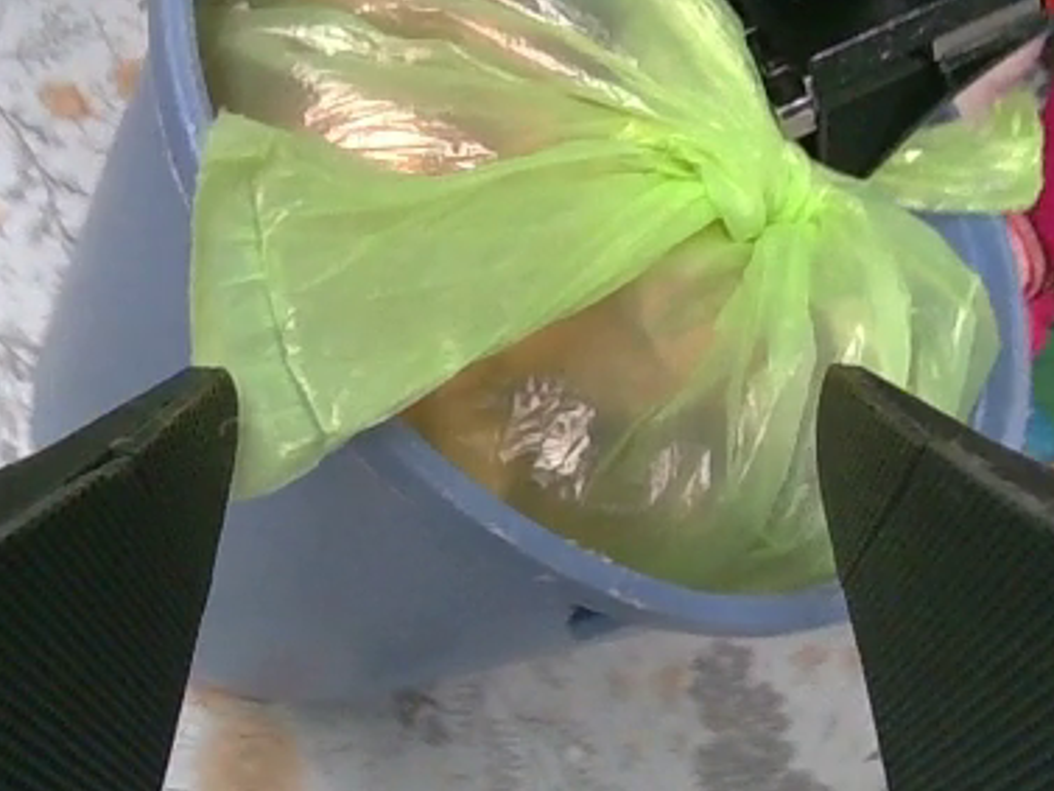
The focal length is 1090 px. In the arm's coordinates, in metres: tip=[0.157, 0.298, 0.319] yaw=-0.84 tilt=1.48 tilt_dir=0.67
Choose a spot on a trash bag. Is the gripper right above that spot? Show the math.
Trash bag: pixel (510, 211)
Spot straight below the gripper: (387, 488)
Error right in the picture ≈ 0.014 m
Error up in the picture ≈ 0.052 m
Picture right, in the arm's axes = (cos(yaw), sin(yaw)) = (cos(-0.84), sin(-0.84)) = (0.667, -0.745)
Picture up, in the arm's axes = (-sin(yaw), cos(yaw)) = (0.745, 0.667)
Move = error right · picture right + error up · picture up = 0.014 · (0.667, -0.745) + 0.052 · (0.745, 0.667) = (0.048, 0.024) m
Goal = tip + move = (0.157, 0.298) + (0.048, 0.024) = (0.205, 0.322) m
Length of the move = √(0.048² + 0.024²) = 0.054 m
Lined up (within 0.02 m)? 0.054 ≥ 0.02, so no
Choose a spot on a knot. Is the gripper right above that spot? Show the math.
Knot: pixel (759, 194)
Spot straight below the gripper: (387, 488)
Error right in the picture ≈ 0.078 m
Error up in the picture ≈ 0.079 m
Picture right, in the arm's axes = (cos(yaw), sin(yaw)) = (cos(-0.84), sin(-0.84)) = (0.667, -0.745)
Picture up, in the arm's axes = (-sin(yaw), cos(yaw)) = (0.745, 0.667)
Move = error right · picture right + error up · picture up = 0.078 · (0.667, -0.745) + 0.079 · (0.745, 0.667) = (0.111, -0.005) m
Goal = tip + move = (0.157, 0.298) + (0.111, -0.005) = (0.268, 0.293) m
Length of the move = √(0.111² + (-0.005)²) = 0.111 m
Lined up (within 0.02 m)? 0.111 ≥ 0.02, so no
